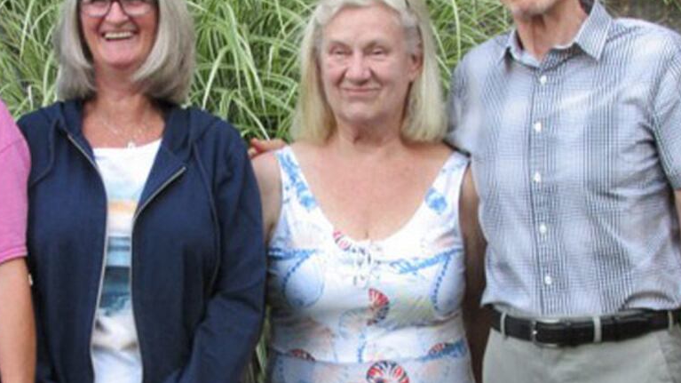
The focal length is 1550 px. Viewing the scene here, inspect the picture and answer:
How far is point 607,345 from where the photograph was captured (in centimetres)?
280

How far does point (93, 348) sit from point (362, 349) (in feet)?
1.75

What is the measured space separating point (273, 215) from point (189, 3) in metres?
1.23

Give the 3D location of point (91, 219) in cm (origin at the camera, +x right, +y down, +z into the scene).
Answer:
(-44, 5, 273)

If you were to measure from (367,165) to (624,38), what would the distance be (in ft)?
1.83

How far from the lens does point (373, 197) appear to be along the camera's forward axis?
3.04m

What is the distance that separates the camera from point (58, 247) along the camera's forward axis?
2718mm

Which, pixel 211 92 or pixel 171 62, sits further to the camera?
pixel 211 92

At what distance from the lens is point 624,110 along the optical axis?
9.17ft

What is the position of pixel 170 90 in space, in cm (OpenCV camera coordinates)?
(-32, -19, 293)

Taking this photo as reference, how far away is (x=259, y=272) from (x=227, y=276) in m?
0.06

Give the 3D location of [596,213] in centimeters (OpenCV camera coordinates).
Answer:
(45, 4, 281)

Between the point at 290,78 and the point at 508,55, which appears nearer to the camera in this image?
the point at 508,55

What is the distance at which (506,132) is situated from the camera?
9.58 feet

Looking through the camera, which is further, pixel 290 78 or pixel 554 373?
pixel 290 78

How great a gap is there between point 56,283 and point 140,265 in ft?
0.51

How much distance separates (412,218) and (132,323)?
61 centimetres

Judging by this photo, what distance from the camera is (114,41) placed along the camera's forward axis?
113 inches

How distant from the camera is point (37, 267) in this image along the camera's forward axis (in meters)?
2.74

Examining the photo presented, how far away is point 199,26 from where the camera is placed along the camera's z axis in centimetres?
406

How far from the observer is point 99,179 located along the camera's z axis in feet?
9.16
